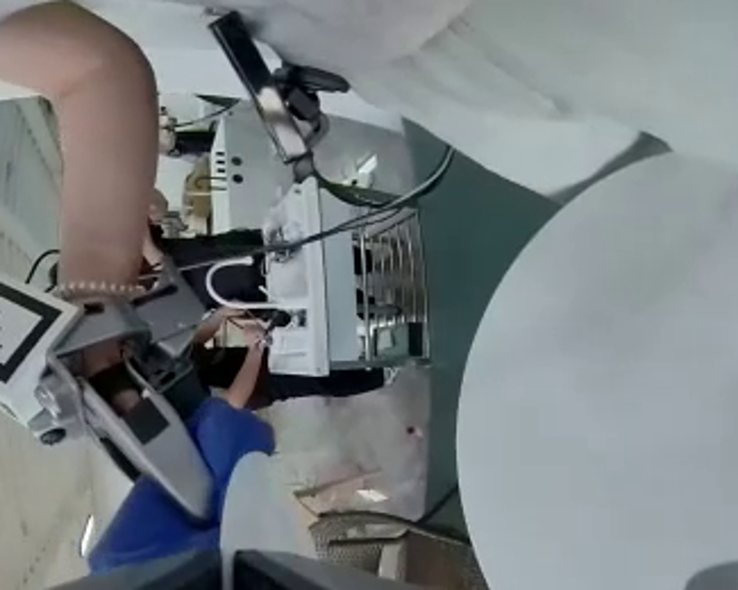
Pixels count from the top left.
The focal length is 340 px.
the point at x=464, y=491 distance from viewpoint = 42 centimetres
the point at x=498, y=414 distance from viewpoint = 40 centimetres
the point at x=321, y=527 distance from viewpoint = 75 centimetres
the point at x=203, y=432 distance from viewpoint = 16 centimetres
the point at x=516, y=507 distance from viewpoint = 35 centimetres
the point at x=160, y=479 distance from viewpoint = 13 centimetres
